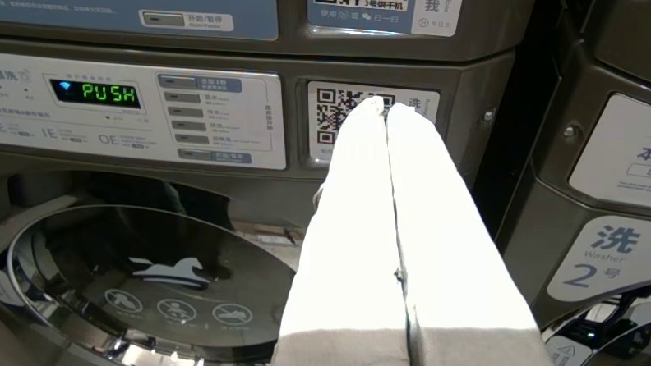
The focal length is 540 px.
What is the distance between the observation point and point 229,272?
64.9 cm

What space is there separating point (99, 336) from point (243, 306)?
0.262m

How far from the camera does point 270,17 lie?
1.158 feet

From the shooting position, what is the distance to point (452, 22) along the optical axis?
0.350 m

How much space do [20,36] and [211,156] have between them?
0.549ft

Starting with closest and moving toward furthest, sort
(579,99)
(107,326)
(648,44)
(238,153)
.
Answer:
(648,44)
(579,99)
(238,153)
(107,326)

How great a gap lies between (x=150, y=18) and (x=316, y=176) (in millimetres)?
192

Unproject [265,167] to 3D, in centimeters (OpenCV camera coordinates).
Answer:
(-5.2, -1.4, 47.1)

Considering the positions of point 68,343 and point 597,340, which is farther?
point 68,343

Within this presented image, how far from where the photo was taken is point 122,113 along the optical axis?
43.4 centimetres

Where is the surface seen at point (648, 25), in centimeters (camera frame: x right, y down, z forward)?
(21.0, -10.3, 34.0)

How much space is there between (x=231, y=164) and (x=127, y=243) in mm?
239

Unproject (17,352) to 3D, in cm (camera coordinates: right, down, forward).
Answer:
(-54.4, 30.0, 97.8)

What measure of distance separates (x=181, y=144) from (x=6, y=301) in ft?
1.597

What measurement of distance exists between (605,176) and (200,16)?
33.8cm

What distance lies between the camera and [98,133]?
18.00 inches

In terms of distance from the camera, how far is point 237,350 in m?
0.811

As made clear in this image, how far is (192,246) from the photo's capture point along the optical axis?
622 mm

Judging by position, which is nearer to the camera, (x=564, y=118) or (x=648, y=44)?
(x=648, y=44)

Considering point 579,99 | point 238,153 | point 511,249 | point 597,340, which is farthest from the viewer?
point 597,340

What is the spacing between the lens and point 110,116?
1.442 feet

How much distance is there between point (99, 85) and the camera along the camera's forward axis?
41.6 centimetres

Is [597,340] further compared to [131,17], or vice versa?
[597,340]
